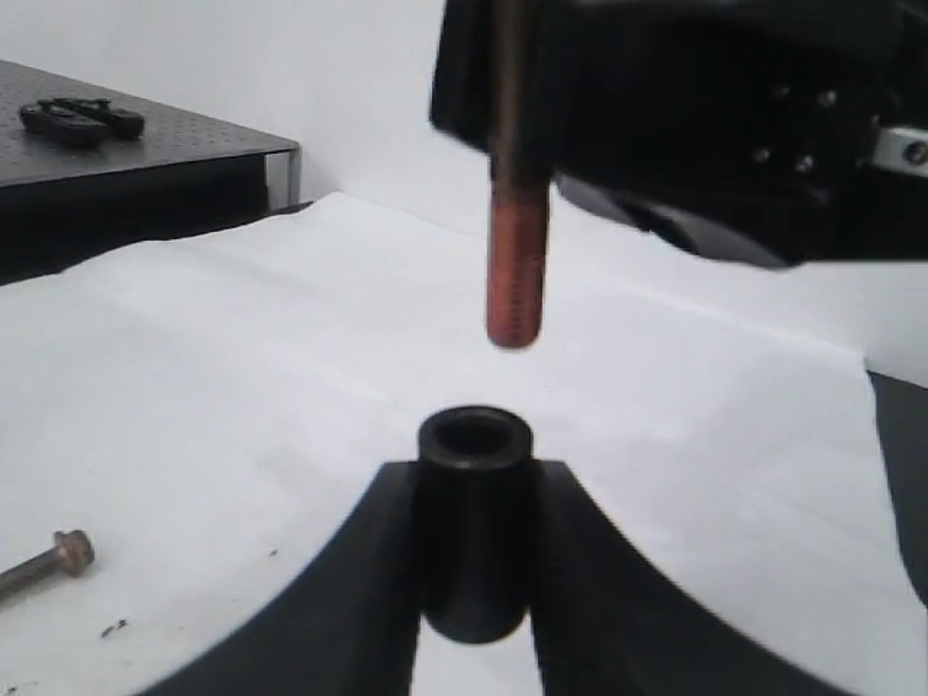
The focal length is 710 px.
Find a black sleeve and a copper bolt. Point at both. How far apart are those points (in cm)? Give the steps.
Black sleeve: pixel (474, 544), depth: about 10.5 cm
Copper bolt: pixel (515, 277), depth: about 11.1 cm
Difference in the image plane: about 4.0 cm
Depth difference = 11.1 - 10.5 = 0.6 cm
Total distance = sqrt(difference in the image plane^2 + depth difference^2) = sqrt(4.0^2 + 0.6^2) = 4.0 cm
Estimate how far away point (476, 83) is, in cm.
10.6
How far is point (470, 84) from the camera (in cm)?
10.6
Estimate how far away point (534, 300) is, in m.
0.112
